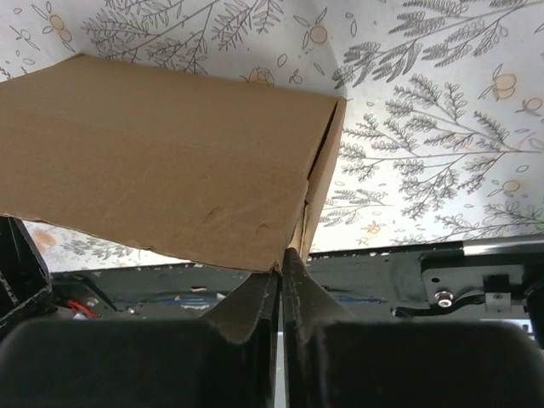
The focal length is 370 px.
Compare the depth of pixel (336, 201) and pixel (262, 53). Which is farther?
=> pixel (336, 201)
Checking: how far is pixel (347, 304) from my camera right now in millimetres? Leave out the unit.
=> 350
What's the z-distance of pixel (66, 223) from the camera in millimetres? Leave out the unit.
=> 134
quick q: pixel (184, 315) under 200 mm from the cam? True or false?
=> false
How far is pixel (336, 201) away from pixel (66, 223) in millimetres? Leave out the unit.
=> 185
Find the depth of pixel (230, 80). Report lengths in millimetres. Leave out the unit.
=> 230
Is pixel (270, 218) nearer than 54 mm to the camera or not? True or false?
=> false
